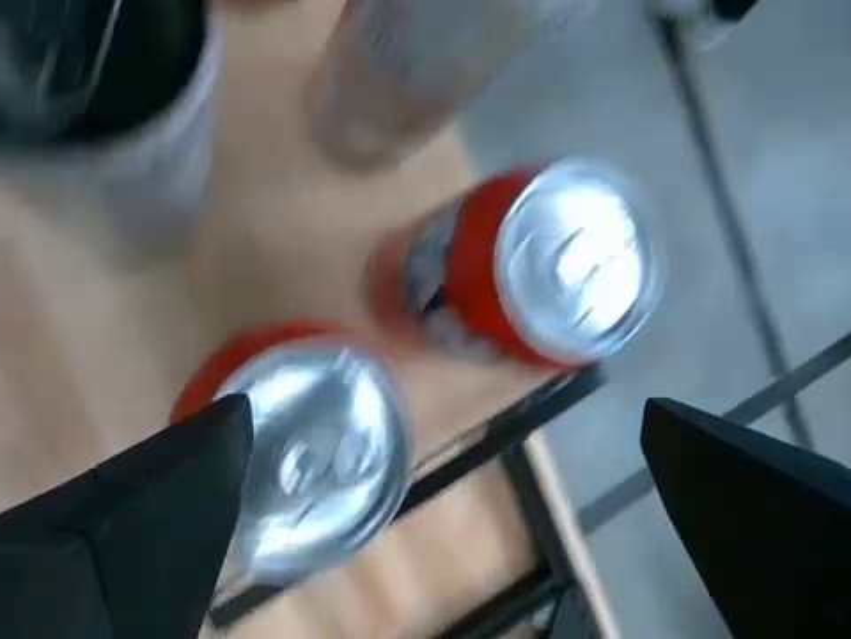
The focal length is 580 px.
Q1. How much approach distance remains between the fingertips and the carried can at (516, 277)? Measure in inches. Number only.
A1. 2.2

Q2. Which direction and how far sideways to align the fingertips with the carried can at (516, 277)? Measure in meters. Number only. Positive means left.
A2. -0.020

